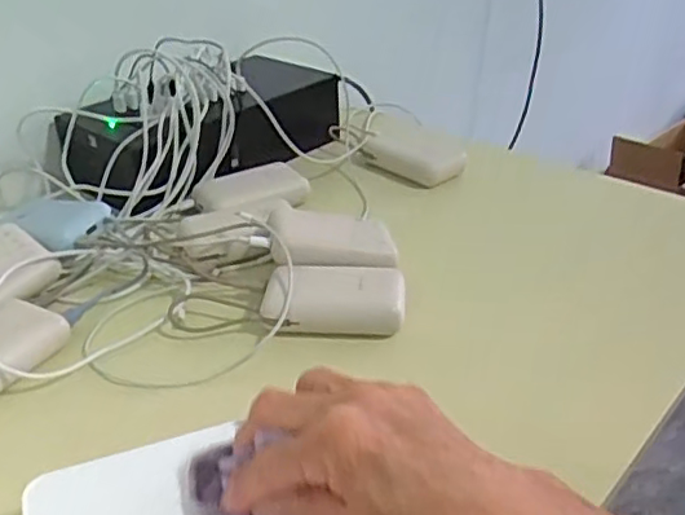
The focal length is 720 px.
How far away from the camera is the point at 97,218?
615 mm

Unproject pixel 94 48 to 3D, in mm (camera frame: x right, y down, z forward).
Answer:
(-285, -240, 828)

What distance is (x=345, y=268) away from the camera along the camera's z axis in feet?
1.83

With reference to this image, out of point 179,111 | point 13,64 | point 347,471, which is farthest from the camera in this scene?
point 13,64

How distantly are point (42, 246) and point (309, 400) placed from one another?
340 millimetres

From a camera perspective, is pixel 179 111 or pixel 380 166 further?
pixel 380 166

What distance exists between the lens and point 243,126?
70.8cm

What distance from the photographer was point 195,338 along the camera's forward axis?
52.5 centimetres

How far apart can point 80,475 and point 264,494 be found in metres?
0.11

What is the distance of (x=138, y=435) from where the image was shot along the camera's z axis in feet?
1.53

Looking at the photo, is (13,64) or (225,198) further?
(13,64)

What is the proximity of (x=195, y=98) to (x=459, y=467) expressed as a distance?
1.574 feet

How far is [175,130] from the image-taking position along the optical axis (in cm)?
66.7

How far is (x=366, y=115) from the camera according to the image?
2.976ft

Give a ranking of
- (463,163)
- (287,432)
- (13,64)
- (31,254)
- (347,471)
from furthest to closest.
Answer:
(13,64) > (463,163) > (31,254) > (287,432) > (347,471)

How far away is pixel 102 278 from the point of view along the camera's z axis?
59.4cm

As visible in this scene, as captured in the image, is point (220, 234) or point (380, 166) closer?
point (220, 234)

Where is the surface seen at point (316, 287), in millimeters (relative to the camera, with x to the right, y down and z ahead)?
(-20, 22, 533)

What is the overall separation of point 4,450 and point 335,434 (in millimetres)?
245

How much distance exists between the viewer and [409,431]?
0.31m

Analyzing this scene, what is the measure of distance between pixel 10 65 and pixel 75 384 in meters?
0.52

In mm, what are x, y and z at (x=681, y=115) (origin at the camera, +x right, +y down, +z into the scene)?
(1082, -451, 2296)

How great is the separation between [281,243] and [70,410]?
0.20 meters
